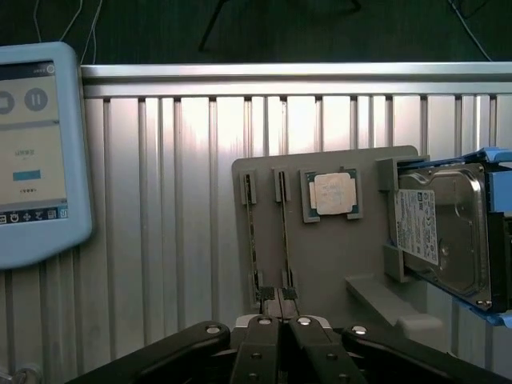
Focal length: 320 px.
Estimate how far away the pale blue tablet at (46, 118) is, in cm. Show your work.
True size ≈ 22.3 cm
Edges: (46, 42), (46, 258)
Size in pixels = 258 − 42 = 216 px
Depth = focal length × true size / size in pixels = 320 × 22.3 / 216 = 33.0 cm
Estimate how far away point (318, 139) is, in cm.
35.6
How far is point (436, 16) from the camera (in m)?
1.18
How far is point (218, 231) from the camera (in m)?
0.35
